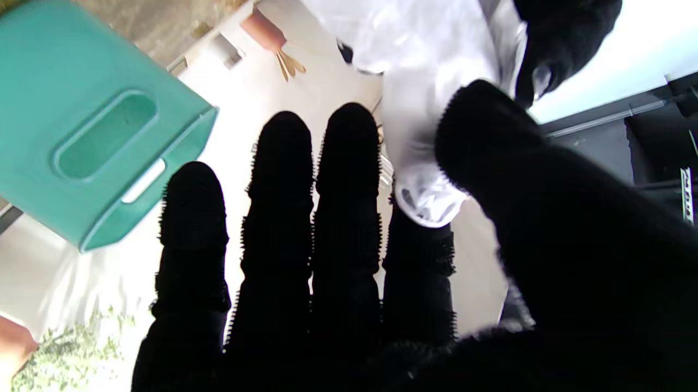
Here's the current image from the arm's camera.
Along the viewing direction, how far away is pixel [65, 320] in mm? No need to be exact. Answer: 469
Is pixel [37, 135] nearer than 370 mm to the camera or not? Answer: Yes.
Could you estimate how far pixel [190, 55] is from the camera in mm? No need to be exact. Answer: 610
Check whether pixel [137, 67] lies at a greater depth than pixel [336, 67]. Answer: No.
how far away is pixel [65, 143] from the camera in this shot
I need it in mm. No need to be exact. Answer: 201
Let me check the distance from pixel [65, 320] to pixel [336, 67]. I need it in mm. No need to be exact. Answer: 758
